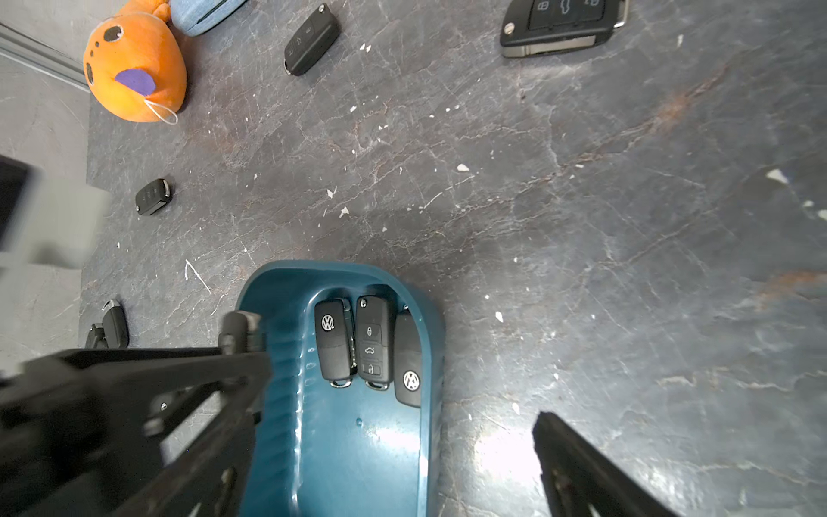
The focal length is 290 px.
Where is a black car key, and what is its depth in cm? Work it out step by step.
Location: (320, 29)
Edge pixels: (297, 30), (324, 53)
Apparent span = sqrt((324 - 297)^2 + (53 - 30)^2) = 35 px
Real span ≈ 3.3 cm
Depth = focal length * real span / apparent span = 290 * 3.3 / 35 = 27.3 cm
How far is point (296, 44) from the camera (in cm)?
28.2
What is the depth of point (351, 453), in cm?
24.5
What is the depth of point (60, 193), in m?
0.108
